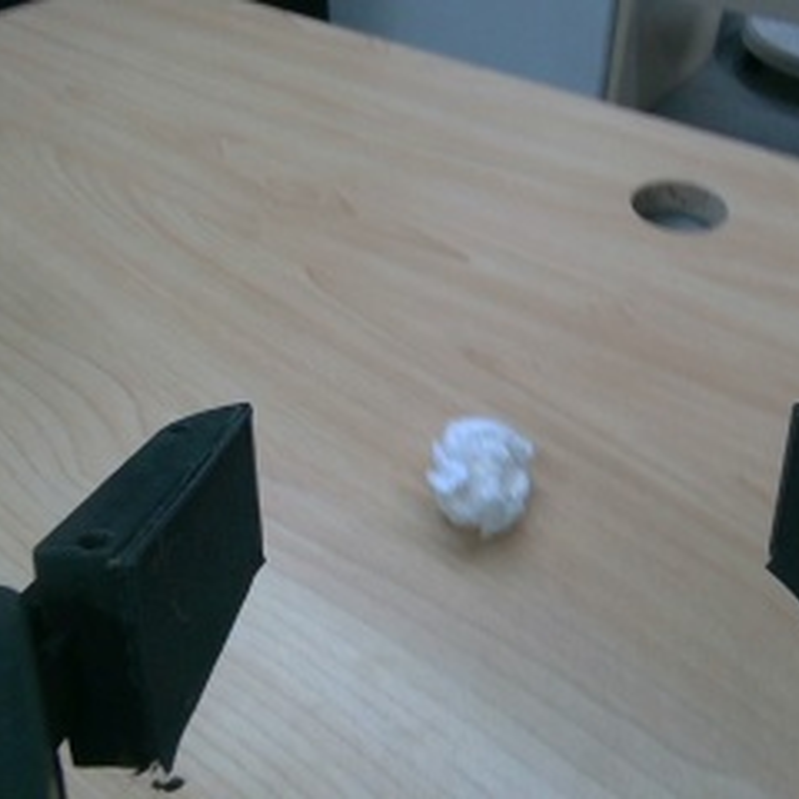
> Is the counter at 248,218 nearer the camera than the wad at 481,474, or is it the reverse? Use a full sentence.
Of the counter at 248,218 and the wad at 481,474, the lower depth value goes to the wad.
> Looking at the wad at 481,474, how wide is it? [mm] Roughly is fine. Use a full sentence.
A gripper closing on the wad at 481,474 needs an opening of about 34 millimeters.
